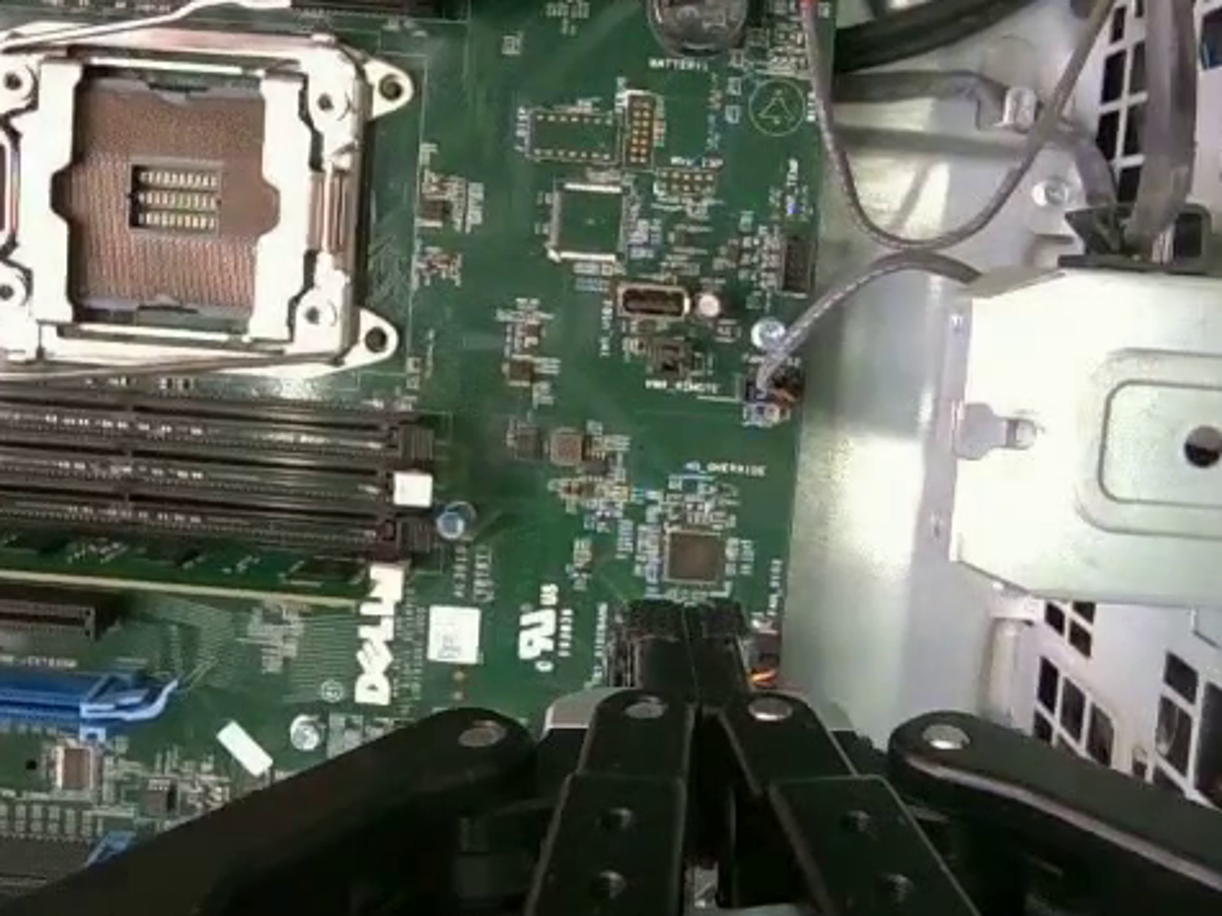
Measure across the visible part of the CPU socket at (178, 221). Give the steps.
Physical span: about 7.8 cm
Edges: (174, 358), (186, 6)
Apparent span = sqrt((186 - 174)^2 + (358 - 6)^2) = 352 px
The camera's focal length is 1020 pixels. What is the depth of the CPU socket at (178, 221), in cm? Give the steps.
Distance from the camera = focal length * physical span / apparent span = 1020 * 7.8 / 352 = 22.6 cm
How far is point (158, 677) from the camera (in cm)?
23.5
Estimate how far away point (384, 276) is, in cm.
22.8
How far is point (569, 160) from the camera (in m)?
0.23
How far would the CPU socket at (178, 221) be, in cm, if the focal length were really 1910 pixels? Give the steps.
Distance from the camera = focal length * physical span / apparent span = 1910 * 7.8 / 352 = 42.3 cm
